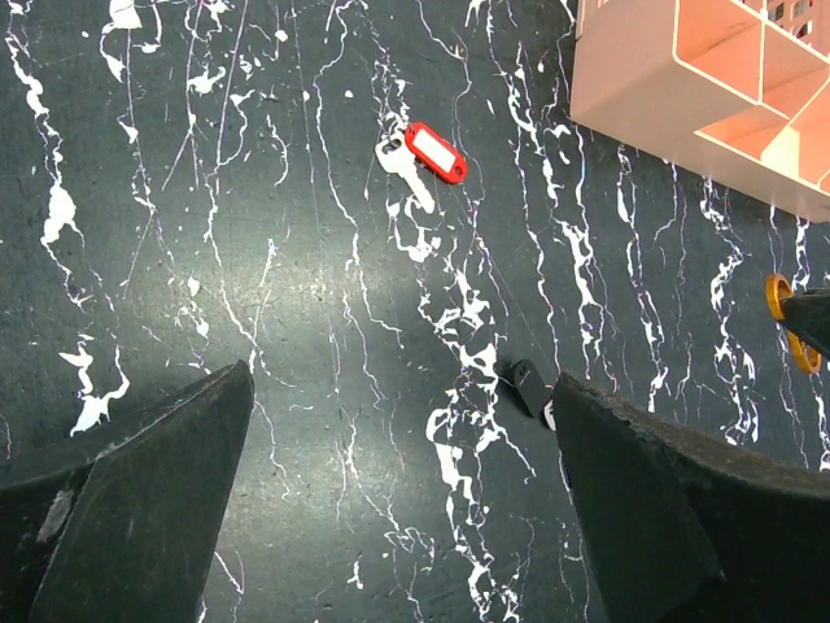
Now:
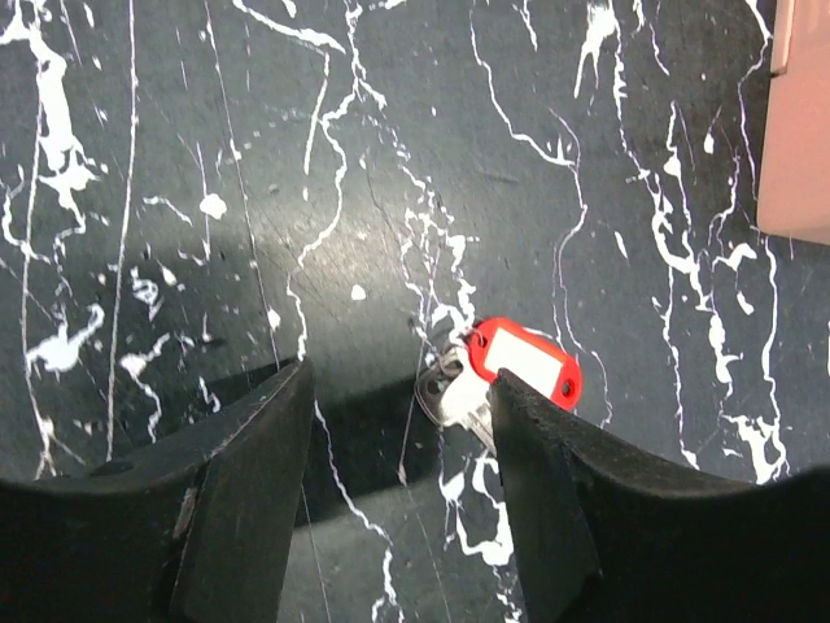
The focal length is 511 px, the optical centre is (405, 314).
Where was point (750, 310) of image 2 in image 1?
[567, 162]
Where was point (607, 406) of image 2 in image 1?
[482, 191]
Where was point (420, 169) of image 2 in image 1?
[383, 43]
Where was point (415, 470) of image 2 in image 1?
[373, 193]
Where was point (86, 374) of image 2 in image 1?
[214, 97]
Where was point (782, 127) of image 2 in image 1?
[580, 64]
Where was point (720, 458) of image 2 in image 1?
[551, 242]
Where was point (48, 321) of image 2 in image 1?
[200, 68]
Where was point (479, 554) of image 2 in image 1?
[406, 252]
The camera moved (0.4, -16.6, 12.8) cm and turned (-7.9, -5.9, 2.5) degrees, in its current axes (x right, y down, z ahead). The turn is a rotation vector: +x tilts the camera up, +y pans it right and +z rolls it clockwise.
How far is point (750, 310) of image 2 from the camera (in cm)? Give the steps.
In image 1: (567, 162)
Lens distortion: small
Without the rotation = (567, 162) rotated by (7.9, 5.9, -2.5) degrees = (629, 64)
Disparity in y = 64 − 310 = -246 px
Pixels from centre = 64 − 314 = -250 px
Depth = (focal length × move down − pixels from centre × move ahead) / disparity = (511 × (-16.6) − (-250) × 12.8) / (-246) = (-8482.6 − (-3200)) / (-246) = -5282.6 / (-246) = 21.5 cm
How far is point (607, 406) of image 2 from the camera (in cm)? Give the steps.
In image 1: (482, 191)
Lens distortion: small
Without the rotation = (482, 191) rotated by (7.9, 5.9, -2.5) degrees = (534, 105)
Disparity in y = 105 − 406 = -301 px
Pixels from centre = 105 − 314 = -209 px
Depth = (focal length × move down − pixels from centre × move ahead) / disparity = (511 × (-16.6) − (-209) × 12.8) / (-301) = (-8482.6 − (-2675.2)) / (-301) = -5807.4 / (-301) = 19.3 cm
